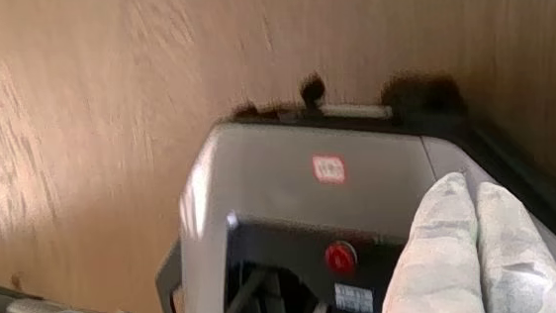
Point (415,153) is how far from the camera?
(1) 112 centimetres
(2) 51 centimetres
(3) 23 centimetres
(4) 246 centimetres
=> 2
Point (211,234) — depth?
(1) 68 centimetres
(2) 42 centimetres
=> 1
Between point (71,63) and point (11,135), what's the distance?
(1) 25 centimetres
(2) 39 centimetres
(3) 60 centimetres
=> 1
